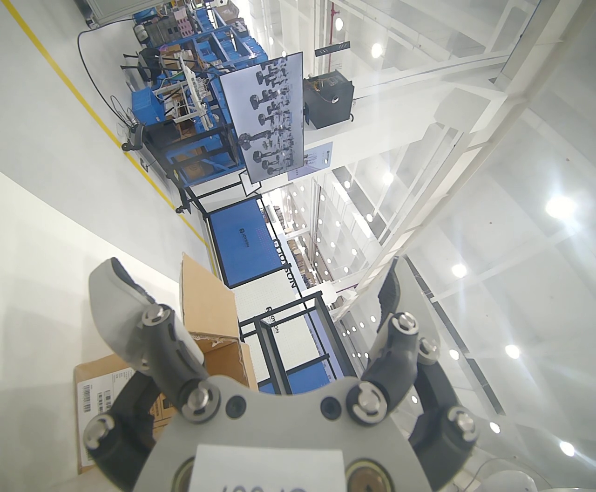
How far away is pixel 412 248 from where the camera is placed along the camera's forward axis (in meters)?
5.482

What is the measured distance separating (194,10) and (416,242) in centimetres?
710.2

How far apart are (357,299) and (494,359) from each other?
3247 mm

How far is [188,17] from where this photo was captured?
13.413 ft

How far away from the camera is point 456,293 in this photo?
4.731 meters

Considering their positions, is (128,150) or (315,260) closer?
(128,150)

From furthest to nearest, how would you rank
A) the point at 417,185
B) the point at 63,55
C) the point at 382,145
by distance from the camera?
the point at 417,185 > the point at 382,145 > the point at 63,55

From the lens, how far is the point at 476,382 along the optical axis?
4493 mm

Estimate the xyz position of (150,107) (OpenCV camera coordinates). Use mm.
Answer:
(-1589, -1684, 2525)

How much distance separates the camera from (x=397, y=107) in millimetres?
3300

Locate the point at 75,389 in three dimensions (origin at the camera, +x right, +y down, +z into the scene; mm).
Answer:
(-275, 182, 268)

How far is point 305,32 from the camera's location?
4247 millimetres

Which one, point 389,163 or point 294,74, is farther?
point 389,163

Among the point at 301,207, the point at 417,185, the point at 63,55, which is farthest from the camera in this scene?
the point at 301,207

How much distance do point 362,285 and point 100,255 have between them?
630.7 cm

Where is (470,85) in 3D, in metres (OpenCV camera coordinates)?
(2.676, -2.359, 2.952)

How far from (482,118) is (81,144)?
184.68 inches

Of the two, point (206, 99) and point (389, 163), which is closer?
point (206, 99)

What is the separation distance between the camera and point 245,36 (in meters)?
4.207

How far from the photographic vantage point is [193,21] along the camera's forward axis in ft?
13.778

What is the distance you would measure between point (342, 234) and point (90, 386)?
651.0 centimetres

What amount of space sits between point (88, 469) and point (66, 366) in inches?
5.01

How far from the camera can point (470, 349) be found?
15.635ft
